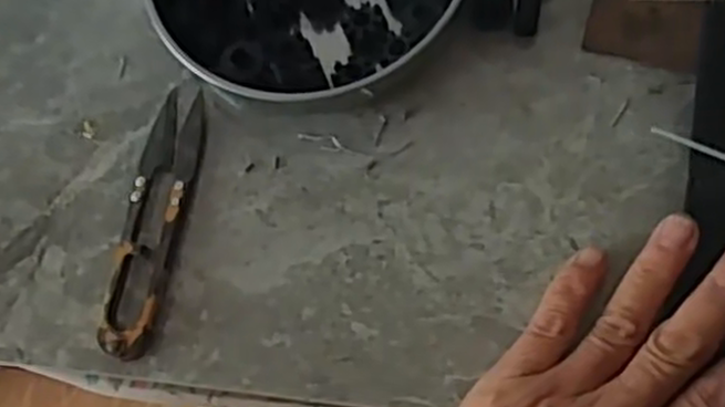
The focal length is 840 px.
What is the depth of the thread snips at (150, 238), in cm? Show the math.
Edge pixels: (190, 84), (119, 360)
True size ≈ 11.8 cm
Apparent size = √((190 - 119)² + (360 - 84)²) = 285 px
Depth = focal length × true size / apparent size = 840 × 11.8 / 285 = 34.8 cm
